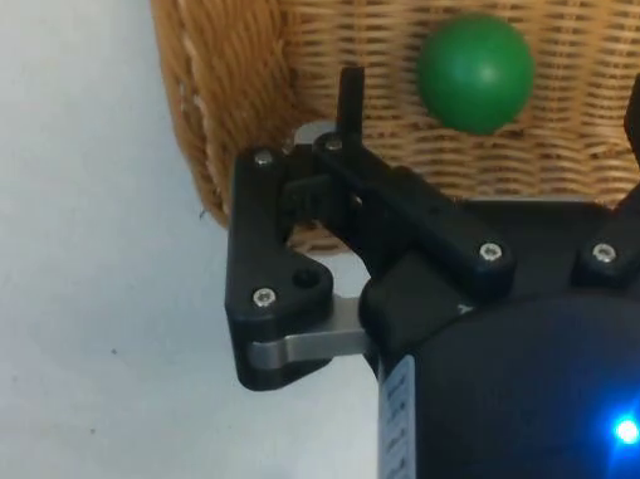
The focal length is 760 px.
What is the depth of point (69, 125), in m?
0.342
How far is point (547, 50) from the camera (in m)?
0.306
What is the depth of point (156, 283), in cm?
40.6
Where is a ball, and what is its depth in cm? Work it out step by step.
Pixel: (475, 73)
Edge pixels: (468, 132), (481, 14)
Size in pixels = √((481 − 468)² + (132 − 14)²) = 119 px
True size ≈ 4.4 cm
Distance = focal length × true size / size in pixels = 760 × 4.4 / 119 = 28.1 cm
